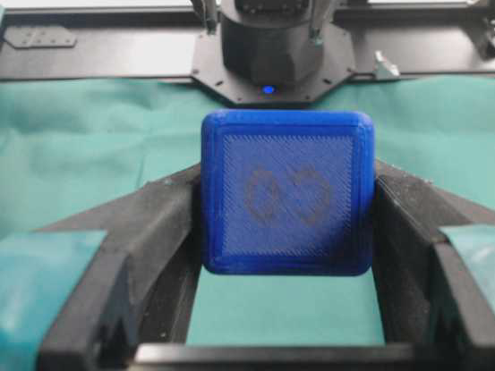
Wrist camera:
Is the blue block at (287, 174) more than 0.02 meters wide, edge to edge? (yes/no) yes
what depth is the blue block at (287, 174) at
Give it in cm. 14.0 centimeters
